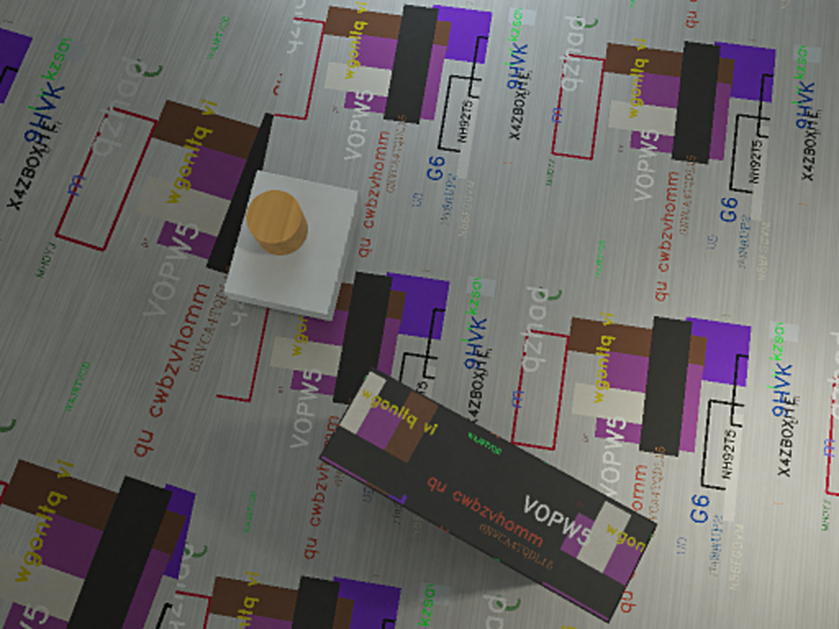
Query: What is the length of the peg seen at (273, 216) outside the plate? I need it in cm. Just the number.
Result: 2.3
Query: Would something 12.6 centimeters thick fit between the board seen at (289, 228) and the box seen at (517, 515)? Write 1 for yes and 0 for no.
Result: 0
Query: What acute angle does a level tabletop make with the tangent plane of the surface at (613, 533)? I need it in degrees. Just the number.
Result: 0
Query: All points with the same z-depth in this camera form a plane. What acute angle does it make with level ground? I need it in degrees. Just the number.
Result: 12
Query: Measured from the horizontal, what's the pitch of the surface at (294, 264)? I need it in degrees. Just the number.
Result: 0
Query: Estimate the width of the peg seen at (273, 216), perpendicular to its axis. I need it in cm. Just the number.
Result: 2.9
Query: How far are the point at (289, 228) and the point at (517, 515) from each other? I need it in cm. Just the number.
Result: 22.6
